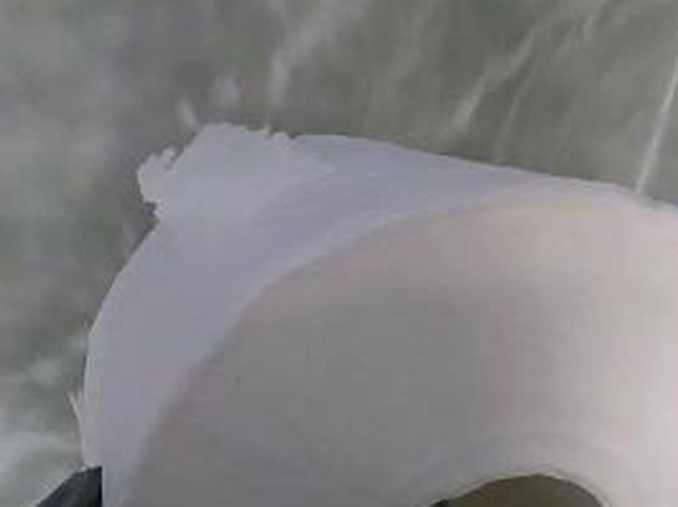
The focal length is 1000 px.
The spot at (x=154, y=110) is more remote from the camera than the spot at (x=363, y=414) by 10.3 centimetres.
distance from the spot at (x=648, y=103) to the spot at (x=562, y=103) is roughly 2.8 centimetres
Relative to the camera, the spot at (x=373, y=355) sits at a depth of 11.9 centimetres.
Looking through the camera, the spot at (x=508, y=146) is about 26.0 centimetres away.
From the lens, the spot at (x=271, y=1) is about 23.0 centimetres away.
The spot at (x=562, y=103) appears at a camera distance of 26.4 centimetres.
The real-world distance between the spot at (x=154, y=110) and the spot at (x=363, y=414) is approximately 12.3 centimetres.
